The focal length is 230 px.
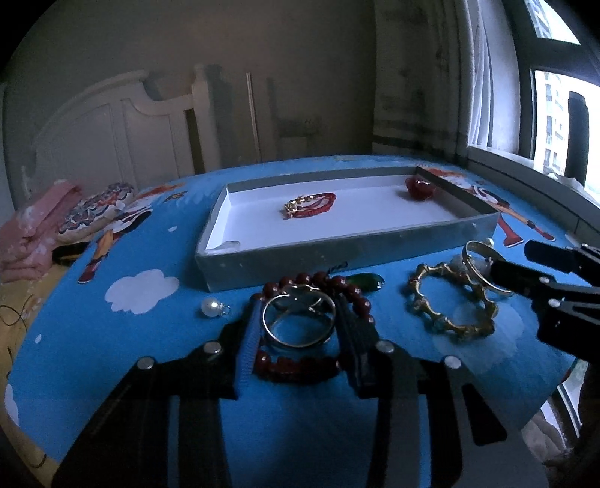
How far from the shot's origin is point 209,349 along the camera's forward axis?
0.069 m

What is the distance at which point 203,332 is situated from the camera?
13.4cm

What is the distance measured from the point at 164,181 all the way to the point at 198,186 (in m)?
0.676

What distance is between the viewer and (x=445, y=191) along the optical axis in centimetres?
26.6

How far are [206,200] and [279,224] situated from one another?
170 millimetres

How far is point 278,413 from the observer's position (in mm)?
89

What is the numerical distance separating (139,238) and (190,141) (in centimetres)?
77.5

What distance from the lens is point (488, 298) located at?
12.9cm

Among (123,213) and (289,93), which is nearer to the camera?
(123,213)

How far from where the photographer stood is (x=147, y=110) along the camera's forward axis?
0.717 m

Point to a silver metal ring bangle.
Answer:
[298,319]

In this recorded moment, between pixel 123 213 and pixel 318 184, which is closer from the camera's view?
pixel 318 184

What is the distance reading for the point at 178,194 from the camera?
38.2 centimetres

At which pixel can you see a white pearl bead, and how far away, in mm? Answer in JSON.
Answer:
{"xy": [212, 308], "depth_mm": 141}

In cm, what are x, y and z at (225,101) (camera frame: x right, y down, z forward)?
(-31.1, -61.5, 80.1)

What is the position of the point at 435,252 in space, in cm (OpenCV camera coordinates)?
(12.3, 0.5, 18.4)

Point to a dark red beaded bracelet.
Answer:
(319,285)

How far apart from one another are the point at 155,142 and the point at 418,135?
1.058 meters

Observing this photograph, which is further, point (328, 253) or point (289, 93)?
point (289, 93)

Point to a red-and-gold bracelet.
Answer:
(309,205)

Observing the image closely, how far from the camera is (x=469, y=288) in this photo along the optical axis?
0.142 m

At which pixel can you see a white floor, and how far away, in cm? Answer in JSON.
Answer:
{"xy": [369, 211], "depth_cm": 25.6}
